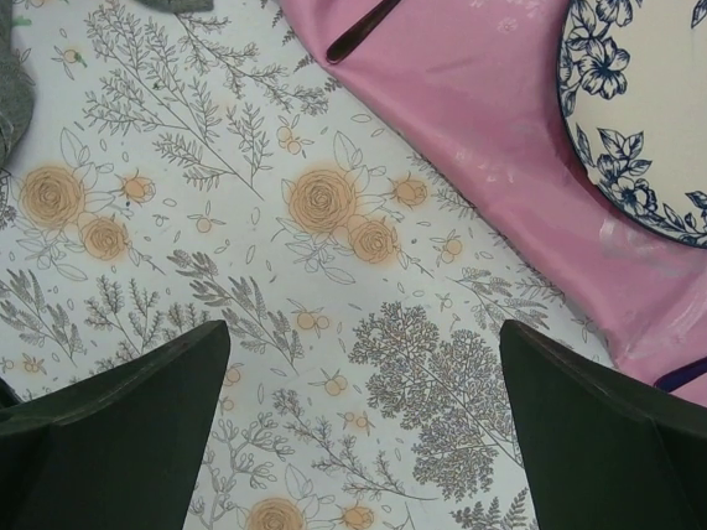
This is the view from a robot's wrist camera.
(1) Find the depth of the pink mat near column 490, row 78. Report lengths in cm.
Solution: 30 cm
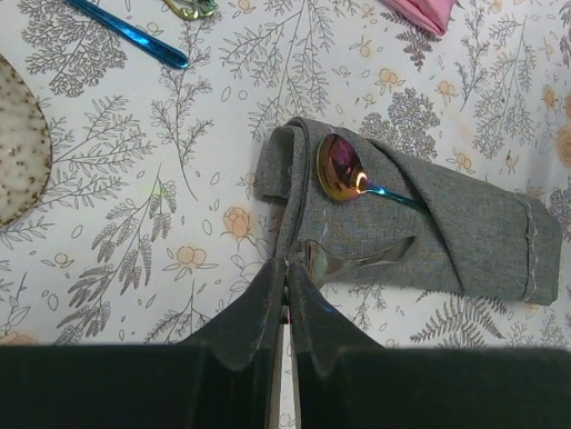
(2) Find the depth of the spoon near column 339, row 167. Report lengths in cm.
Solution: 27 cm
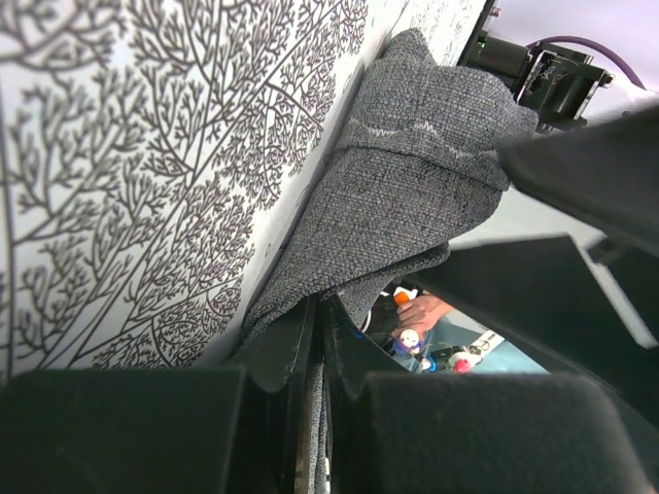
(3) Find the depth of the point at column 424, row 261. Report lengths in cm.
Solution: 12 cm
